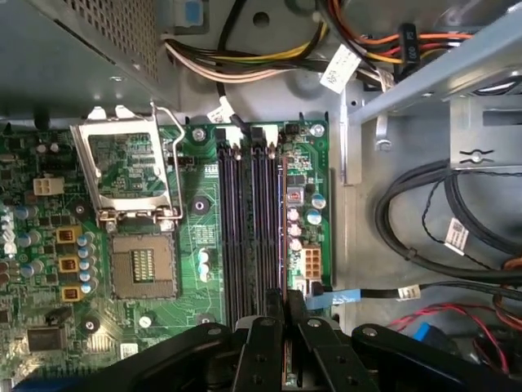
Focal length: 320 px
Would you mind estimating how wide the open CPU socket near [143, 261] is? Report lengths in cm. About 4.1 centimeters across.
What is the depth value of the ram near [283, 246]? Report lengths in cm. 19.4 centimeters, roughly.
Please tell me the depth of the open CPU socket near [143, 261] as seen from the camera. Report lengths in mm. I'd say 202 millimeters.
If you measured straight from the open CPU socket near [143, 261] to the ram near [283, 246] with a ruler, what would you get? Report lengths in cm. About 8.9 centimeters apart.
